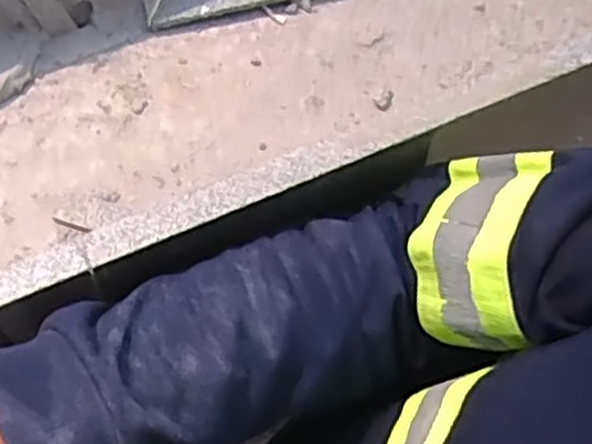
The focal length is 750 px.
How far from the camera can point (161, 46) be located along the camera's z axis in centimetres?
45.0

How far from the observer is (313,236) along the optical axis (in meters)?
0.356

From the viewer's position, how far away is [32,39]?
1.417 feet

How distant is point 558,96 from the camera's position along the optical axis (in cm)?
38.8

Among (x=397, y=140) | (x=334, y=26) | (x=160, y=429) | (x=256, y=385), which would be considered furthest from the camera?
(x=334, y=26)

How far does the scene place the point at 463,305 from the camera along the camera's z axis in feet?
1.080

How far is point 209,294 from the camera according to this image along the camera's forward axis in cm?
32.4

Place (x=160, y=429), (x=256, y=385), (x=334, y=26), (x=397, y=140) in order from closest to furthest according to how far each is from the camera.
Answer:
(x=160, y=429), (x=256, y=385), (x=397, y=140), (x=334, y=26)

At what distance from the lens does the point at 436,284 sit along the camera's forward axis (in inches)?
13.49

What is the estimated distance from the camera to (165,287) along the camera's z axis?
0.323 metres

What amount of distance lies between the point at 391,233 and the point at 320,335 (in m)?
0.060

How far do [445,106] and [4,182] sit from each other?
0.237 m

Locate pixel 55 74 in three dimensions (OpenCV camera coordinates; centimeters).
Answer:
(-14.5, -8.8, 43.4)

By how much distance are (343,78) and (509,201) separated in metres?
0.152

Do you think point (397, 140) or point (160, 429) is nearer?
point (160, 429)

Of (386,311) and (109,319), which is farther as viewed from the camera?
(386,311)

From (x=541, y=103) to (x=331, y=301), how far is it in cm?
14.6

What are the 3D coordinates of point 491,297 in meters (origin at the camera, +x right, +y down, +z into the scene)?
(0.078, 0.030, 0.319)

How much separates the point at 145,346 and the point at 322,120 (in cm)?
19.2

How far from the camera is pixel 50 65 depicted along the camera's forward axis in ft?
1.430

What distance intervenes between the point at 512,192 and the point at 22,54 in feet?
0.948

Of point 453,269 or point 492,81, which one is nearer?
point 453,269

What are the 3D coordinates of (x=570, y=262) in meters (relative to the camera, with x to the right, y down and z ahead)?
(0.102, 0.015, 0.300)
